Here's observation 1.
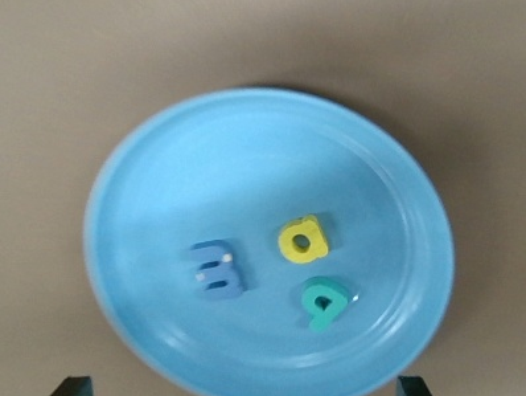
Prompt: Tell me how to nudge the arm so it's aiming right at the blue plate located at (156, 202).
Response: left 5.7 centimetres; up 4.7 centimetres

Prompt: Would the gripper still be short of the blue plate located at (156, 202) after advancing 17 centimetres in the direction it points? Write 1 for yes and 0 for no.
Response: 0

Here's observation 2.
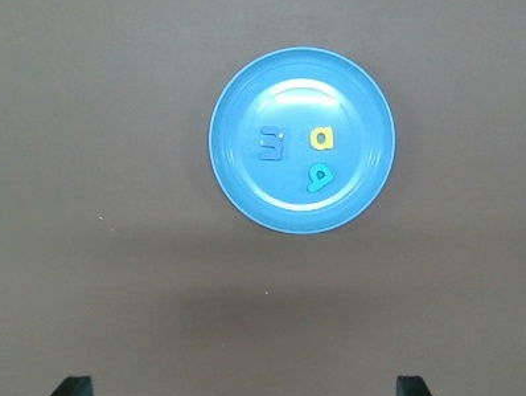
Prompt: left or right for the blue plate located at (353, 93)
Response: right

